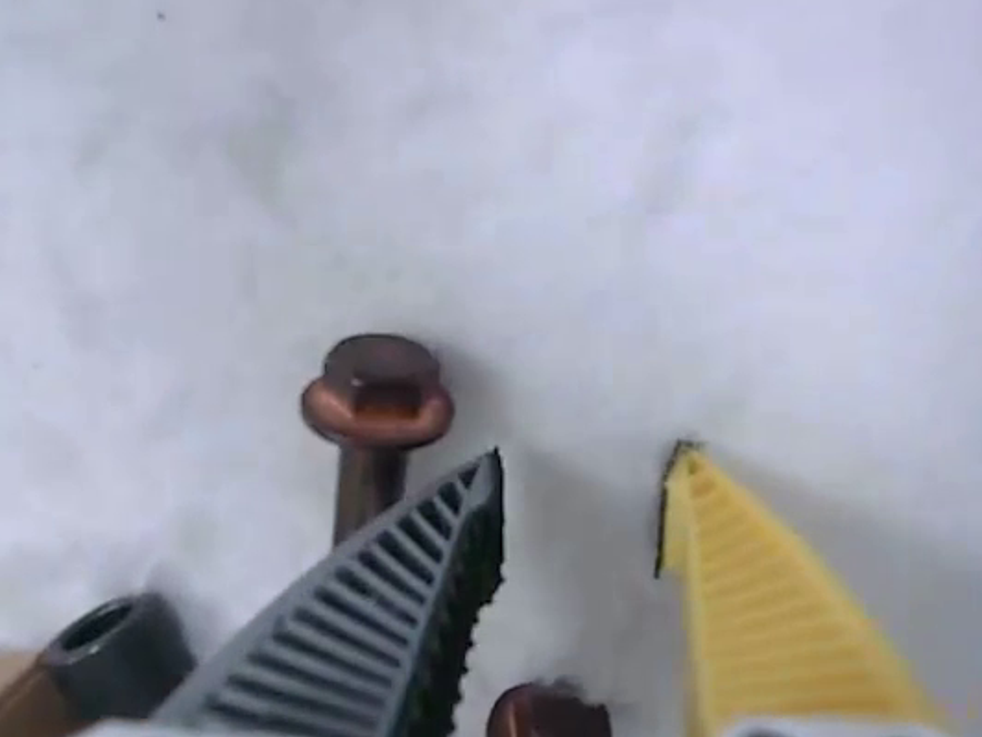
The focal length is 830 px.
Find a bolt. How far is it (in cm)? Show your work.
Pixel: (379, 399)
Edge pixels: (334, 442), (453, 414)
Span in pixels = √((453 − 334)² + (442 − 414)²) = 122 px
Real span ≈ 1.8 cm
Depth = focal length × real span / span in pixels = 830 × 1.8 / 122 = 12.2 cm
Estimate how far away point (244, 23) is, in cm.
12.1
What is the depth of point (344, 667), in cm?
8.7
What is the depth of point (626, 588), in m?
0.138
